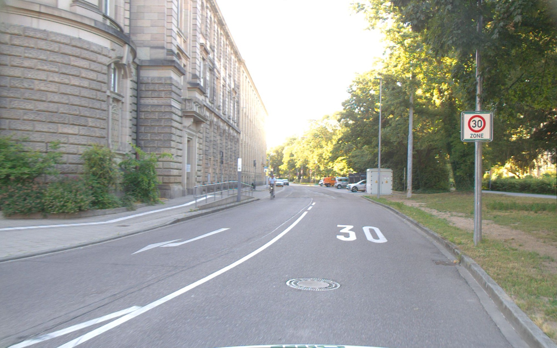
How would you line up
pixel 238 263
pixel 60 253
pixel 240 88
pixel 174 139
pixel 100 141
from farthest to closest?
1. pixel 240 88
2. pixel 174 139
3. pixel 100 141
4. pixel 60 253
5. pixel 238 263

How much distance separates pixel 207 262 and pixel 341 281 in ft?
7.86

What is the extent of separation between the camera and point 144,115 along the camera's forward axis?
944 inches

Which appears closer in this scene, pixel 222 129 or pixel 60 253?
pixel 60 253

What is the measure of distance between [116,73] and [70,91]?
3.65 m

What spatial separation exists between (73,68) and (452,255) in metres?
14.5

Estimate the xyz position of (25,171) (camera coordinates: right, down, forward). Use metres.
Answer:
(-7.95, 0.02, 14.43)

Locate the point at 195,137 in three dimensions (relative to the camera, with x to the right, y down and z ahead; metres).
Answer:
(-5.43, -1.99, 28.97)

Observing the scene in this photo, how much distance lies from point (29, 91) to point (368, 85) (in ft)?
113

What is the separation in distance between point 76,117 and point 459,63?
13.4 meters

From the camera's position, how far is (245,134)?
66.3 m

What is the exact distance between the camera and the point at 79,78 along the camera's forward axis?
692 inches

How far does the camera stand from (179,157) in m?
25.5

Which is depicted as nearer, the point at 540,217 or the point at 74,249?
the point at 74,249

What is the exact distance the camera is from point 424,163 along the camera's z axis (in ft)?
157

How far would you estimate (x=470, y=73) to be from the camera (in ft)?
42.4

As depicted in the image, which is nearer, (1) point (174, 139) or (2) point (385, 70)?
(1) point (174, 139)

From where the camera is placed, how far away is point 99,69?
1827 centimetres

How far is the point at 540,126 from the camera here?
21763 millimetres

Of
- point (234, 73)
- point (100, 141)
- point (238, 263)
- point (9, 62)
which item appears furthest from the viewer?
point (234, 73)

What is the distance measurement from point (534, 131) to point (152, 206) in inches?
667

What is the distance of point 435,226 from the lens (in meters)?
14.4

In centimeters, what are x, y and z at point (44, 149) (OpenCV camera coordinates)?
(-842, -72, 1652)
